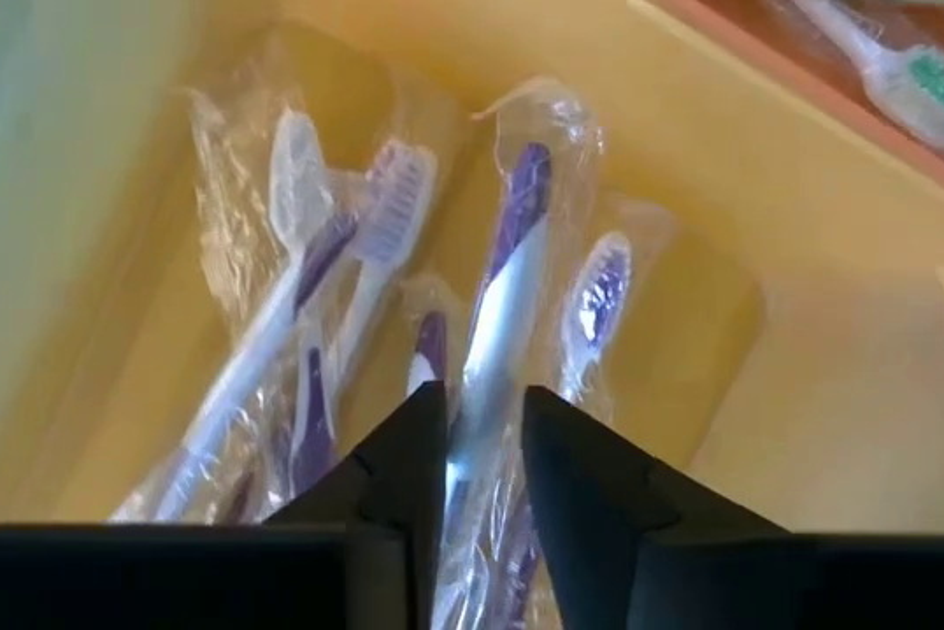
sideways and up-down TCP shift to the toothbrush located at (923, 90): Right by 11 cm; up by 6 cm.
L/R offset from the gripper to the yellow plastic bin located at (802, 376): Right by 10 cm.
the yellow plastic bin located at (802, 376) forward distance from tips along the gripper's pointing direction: 6 cm.
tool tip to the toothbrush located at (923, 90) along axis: 6 cm.
